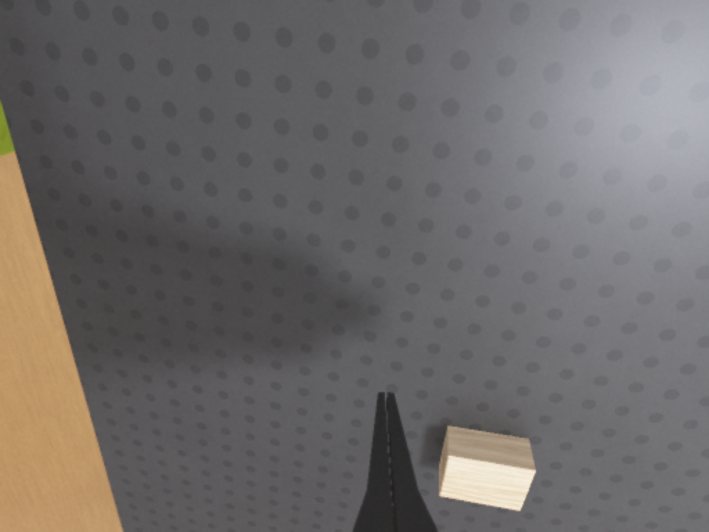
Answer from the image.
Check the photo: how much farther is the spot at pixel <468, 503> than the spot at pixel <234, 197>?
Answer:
It's 7.1 centimetres deeper.
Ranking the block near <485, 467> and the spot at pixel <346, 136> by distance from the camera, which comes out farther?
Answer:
The block near <485, 467> is further.
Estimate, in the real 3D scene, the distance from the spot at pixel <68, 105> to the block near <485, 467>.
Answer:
It comes to 24.4 centimetres.
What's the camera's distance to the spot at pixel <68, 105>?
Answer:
17.8 centimetres, roughly.
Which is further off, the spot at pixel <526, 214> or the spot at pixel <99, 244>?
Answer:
The spot at pixel <99, 244> sits farther back.
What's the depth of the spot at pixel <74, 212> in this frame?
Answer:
Depth: 20.3 centimetres.
